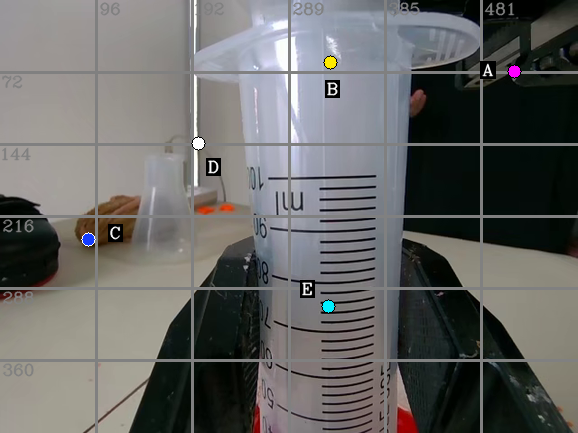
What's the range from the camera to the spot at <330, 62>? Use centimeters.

6.7 cm

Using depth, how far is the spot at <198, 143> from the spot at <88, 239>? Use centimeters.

55.5 cm

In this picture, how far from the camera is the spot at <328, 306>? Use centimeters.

7.4 cm

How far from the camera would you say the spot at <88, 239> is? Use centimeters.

47.5 cm

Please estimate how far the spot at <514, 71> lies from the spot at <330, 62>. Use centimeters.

6.6 cm

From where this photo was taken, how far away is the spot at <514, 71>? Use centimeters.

10.0 cm

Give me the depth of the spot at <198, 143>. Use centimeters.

97.9 cm

